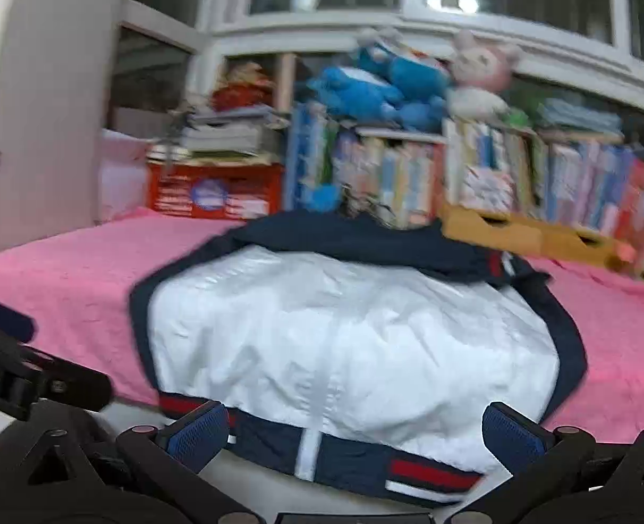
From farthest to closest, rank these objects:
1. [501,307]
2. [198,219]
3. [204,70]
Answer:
[204,70] > [198,219] > [501,307]

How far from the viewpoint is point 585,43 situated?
0.787 meters

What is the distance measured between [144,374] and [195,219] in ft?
1.913

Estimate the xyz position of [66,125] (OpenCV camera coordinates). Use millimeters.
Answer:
(-515, -288, 640)

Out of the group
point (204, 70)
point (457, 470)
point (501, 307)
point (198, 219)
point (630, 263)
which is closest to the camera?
point (457, 470)

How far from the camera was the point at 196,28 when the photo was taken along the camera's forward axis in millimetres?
1031

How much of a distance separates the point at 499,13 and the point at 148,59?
95.4 centimetres

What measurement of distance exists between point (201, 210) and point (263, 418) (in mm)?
709

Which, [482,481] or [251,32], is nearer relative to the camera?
[482,481]

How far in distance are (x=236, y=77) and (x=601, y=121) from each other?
926mm

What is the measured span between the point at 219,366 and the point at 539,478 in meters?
0.310

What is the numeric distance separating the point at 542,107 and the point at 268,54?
2.551ft

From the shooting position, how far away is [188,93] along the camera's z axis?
1063 mm

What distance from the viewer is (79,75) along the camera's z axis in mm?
637

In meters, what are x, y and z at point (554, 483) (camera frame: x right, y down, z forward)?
(0.043, 0.040, 0.056)

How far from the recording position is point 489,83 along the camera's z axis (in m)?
0.832

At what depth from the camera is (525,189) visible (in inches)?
33.01

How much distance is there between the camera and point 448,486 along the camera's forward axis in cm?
28.7

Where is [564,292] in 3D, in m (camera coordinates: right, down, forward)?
(0.370, 0.038, 0.525)

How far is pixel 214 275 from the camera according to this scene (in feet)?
1.295

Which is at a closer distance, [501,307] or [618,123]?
[501,307]

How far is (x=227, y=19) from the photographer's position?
3.480 feet

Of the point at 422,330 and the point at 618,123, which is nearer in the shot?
the point at 422,330
